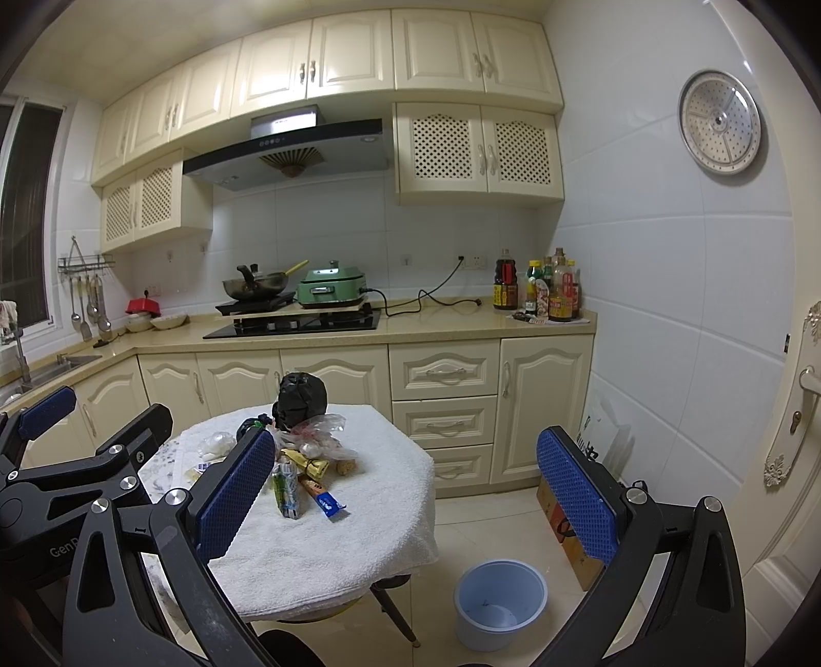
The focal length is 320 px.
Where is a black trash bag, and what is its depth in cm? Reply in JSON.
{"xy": [303, 394], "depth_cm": 43.0}
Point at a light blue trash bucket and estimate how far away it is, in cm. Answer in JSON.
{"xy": [500, 596], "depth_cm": 66.3}
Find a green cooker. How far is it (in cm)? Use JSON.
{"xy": [334, 286], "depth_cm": 110.1}
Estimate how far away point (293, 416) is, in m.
0.432
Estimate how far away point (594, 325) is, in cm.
103.1
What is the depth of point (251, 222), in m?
1.454
